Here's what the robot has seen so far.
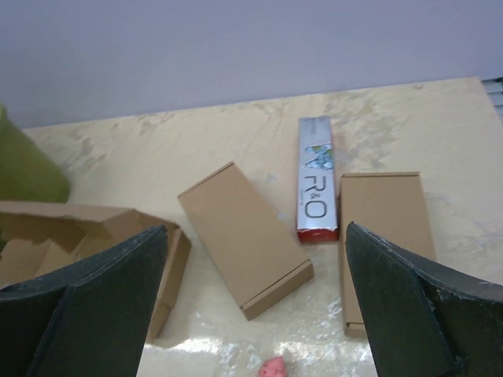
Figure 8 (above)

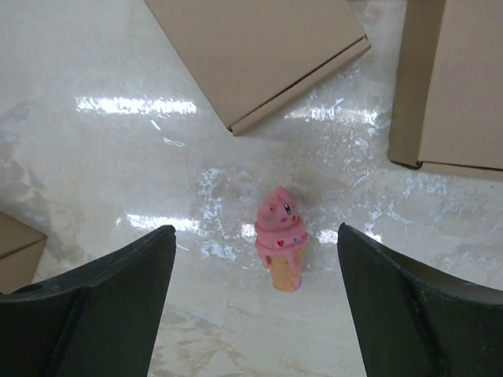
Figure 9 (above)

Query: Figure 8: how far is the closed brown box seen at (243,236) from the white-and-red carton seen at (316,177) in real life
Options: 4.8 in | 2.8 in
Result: 4.8 in
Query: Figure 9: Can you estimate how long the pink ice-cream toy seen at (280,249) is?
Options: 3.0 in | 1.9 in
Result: 3.0 in
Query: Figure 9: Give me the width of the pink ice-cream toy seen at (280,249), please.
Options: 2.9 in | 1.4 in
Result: 1.4 in
